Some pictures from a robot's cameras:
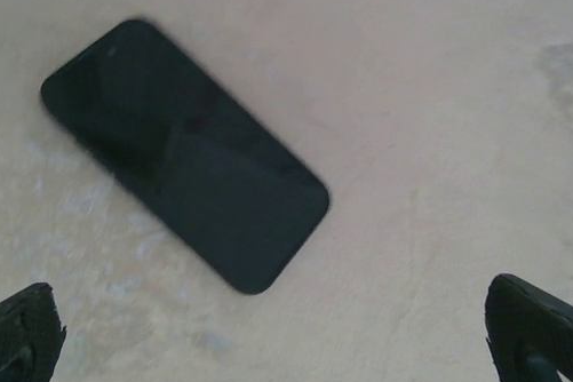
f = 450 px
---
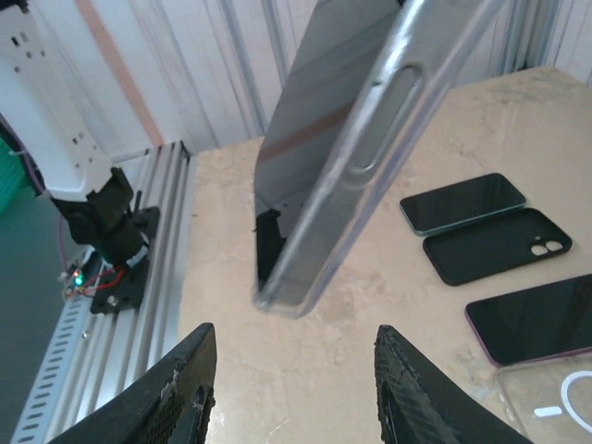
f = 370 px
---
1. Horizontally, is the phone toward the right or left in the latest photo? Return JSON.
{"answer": "right"}
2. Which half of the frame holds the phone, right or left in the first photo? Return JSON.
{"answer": "left"}
